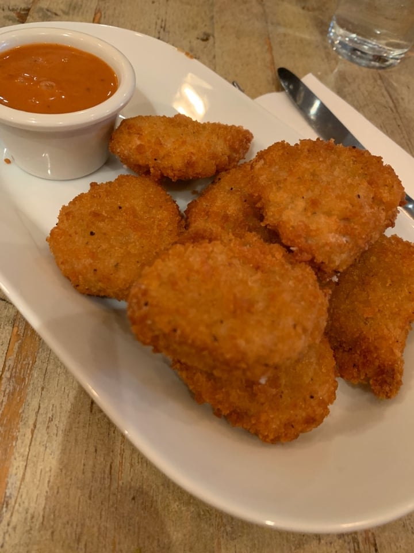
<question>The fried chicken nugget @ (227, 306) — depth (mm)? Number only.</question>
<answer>223</answer>
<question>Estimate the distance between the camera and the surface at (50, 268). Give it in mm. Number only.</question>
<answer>279</answer>
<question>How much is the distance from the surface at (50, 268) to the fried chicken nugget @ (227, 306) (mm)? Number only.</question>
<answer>94</answer>
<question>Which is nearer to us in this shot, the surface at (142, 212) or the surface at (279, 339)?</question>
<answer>surface at (279, 339)</answer>
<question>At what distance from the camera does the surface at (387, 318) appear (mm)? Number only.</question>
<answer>281</answer>
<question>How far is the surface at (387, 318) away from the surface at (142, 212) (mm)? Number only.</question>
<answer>119</answer>
